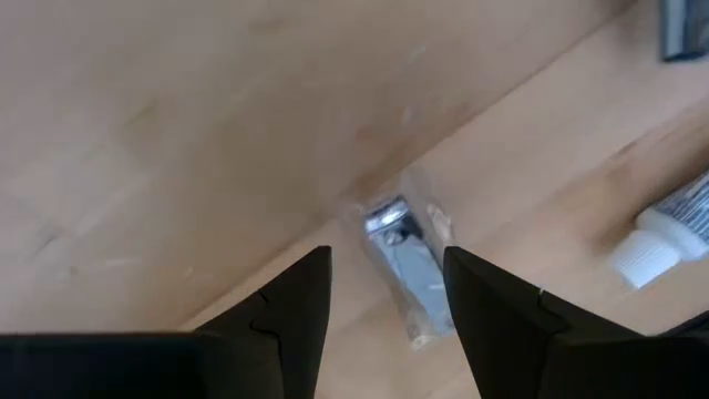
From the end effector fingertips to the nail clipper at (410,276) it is 28 mm.
